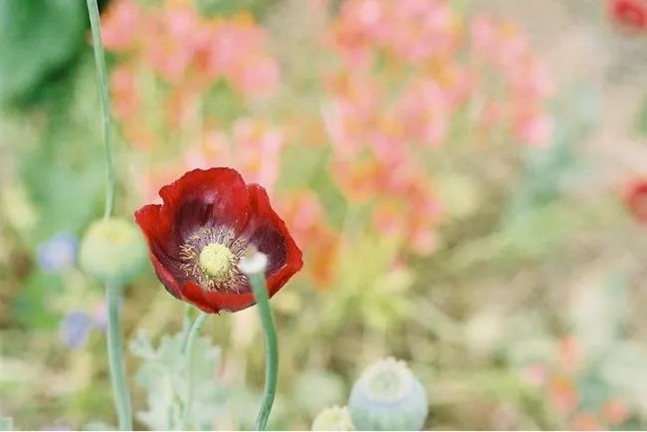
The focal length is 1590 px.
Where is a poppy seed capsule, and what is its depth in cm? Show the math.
Location: (112, 251)
Edges: (85, 235), (141, 268)
Span in pixels = sqrt((141 - 85)^2 + (268 - 235)^2) = 65 px
Physical span: about 3.3 cm
Distance = focal length * physical span / span in pixels = 1590 * 3.3 / 65 = 80.7 cm
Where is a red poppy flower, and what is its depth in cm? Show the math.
Location: (216, 238)
Edges: (144, 206), (292, 274)
Span in pixels = sqrt((292 - 144)^2 + (274 - 206)^2) = 163 px
Physical span: about 8.0 cm
Distance = focal length * physical span / span in pixels = 1590 * 8.0 / 163 = 78.0 cm
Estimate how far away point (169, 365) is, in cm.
85.5
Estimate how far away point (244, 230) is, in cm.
79.5
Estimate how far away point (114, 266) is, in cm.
79.1
